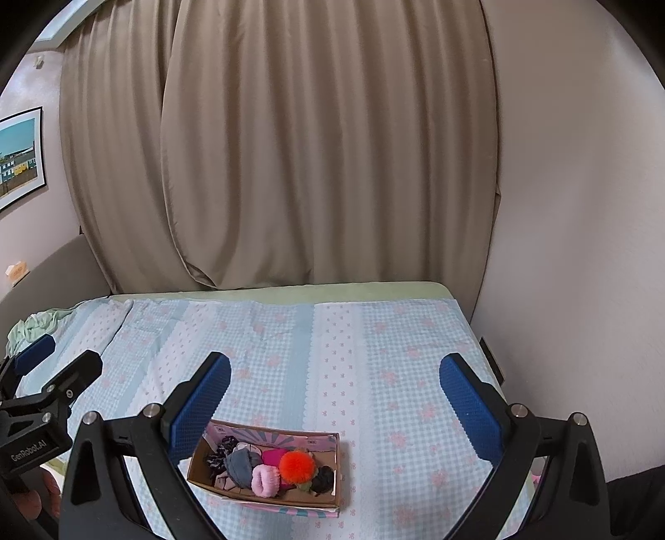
<question>Which of the orange pom-pom at (296, 465) and the spot at (351, 238) is at the greater distance from the camera?</question>
<answer>The spot at (351, 238) is further.</answer>
<question>Depth reading at the pink fluffy scrunchie at (266, 480)? (Unit: m)</question>
<answer>Looks like 0.37 meters.</answer>
<question>What depth does the camera see the spot at (193, 242) at? (Unit: m)</question>
<answer>Around 0.93 meters.</answer>
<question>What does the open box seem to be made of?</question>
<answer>It seems to be made of cardboard.</answer>
<question>Where along the depth axis is the point at (243, 465), counting from the camera? (Unit: m)</question>
<answer>0.41 meters, roughly.</answer>
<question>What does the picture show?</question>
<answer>Gripper jaws with blue pads are held over a bed with a patterned cover, where an open box of colourful soft items sits in front of a wide curtain.</answer>
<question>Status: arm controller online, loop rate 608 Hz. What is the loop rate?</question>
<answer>The loop rate is 608 Hz.</answer>
